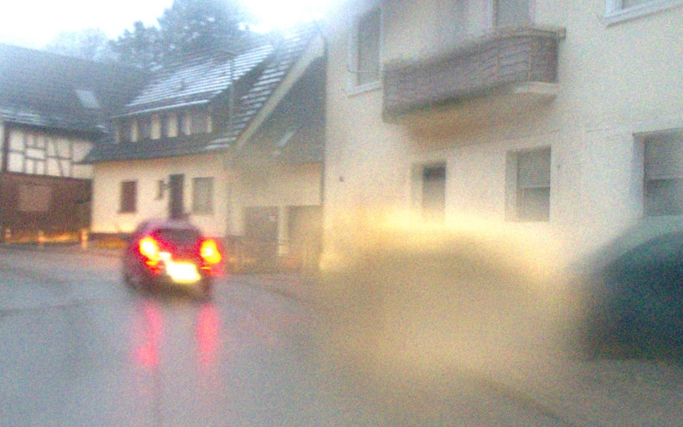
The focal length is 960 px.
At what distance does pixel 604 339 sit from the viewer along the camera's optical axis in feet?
40.1

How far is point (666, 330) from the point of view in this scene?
1094cm

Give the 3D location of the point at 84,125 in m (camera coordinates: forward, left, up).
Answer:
(44.93, 12.26, 4.03)

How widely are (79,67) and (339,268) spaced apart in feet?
97.5

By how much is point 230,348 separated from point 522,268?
6.71 m

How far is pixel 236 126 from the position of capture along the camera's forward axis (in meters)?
35.3

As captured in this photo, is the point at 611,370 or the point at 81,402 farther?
the point at 611,370

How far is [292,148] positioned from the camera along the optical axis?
3289cm

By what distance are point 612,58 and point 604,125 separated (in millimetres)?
975

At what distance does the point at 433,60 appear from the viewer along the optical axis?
1782 centimetres

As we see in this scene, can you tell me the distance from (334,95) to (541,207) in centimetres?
734

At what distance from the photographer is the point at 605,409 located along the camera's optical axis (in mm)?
8340

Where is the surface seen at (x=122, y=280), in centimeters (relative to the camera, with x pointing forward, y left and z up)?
(1917, 445, -129)

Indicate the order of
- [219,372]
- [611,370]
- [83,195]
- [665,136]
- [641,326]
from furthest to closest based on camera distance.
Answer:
[83,195], [665,136], [641,326], [611,370], [219,372]

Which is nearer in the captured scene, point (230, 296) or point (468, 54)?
point (468, 54)

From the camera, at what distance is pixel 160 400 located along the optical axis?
813cm

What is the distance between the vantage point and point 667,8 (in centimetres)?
1418

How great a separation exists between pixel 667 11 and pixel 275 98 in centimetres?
2330

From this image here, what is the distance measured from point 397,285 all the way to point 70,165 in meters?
27.9

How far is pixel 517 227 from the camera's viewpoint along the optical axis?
16883mm

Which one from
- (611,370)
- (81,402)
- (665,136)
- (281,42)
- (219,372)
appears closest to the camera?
(81,402)

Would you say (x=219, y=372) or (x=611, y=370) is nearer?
(x=219, y=372)

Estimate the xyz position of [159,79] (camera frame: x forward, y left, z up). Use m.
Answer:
(44.69, 8.56, 6.03)
